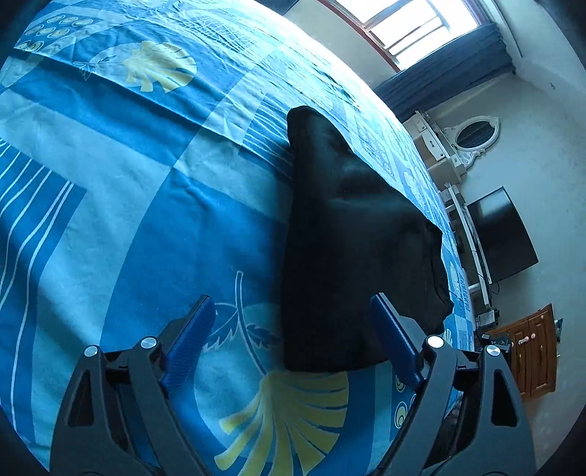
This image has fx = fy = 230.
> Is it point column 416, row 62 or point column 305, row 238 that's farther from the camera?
Point column 416, row 62.
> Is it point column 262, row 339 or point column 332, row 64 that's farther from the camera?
Point column 332, row 64.
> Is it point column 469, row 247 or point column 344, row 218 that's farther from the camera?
Point column 469, row 247.
